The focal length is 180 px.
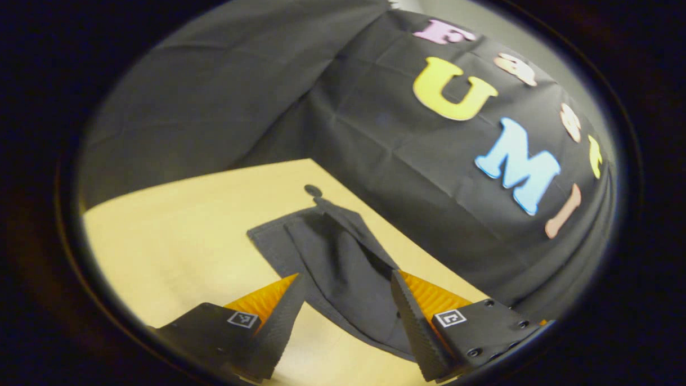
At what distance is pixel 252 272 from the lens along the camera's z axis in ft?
0.77

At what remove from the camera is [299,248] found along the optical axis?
1.070 ft

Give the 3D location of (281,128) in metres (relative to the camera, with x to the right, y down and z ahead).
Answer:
(-0.369, -0.436, 0.960)

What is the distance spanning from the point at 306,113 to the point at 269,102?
22.6cm

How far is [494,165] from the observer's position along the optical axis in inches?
19.29

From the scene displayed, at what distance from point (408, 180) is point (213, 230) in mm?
649

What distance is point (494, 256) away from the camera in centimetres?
50.9

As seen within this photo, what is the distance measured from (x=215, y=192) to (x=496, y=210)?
0.88 meters

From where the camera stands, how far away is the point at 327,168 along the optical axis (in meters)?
0.85

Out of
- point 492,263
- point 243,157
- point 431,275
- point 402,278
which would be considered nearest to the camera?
point 402,278

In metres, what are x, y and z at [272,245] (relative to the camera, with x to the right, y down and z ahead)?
(-0.131, 0.109, 0.302)

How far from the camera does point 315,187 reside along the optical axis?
554 mm

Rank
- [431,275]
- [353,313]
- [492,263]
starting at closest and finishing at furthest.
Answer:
1. [353,313]
2. [431,275]
3. [492,263]

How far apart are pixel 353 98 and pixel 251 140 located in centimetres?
61.2

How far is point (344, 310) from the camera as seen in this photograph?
0.24 m

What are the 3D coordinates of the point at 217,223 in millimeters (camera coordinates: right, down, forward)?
(-234, 63, 273)

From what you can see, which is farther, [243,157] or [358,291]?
[243,157]

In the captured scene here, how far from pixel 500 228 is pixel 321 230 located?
66.5cm

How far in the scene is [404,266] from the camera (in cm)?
42.4

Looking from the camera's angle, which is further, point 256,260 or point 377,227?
point 377,227

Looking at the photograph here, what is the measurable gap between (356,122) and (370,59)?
1.407 ft

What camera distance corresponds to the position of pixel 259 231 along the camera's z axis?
0.31m

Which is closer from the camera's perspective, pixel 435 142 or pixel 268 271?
pixel 268 271
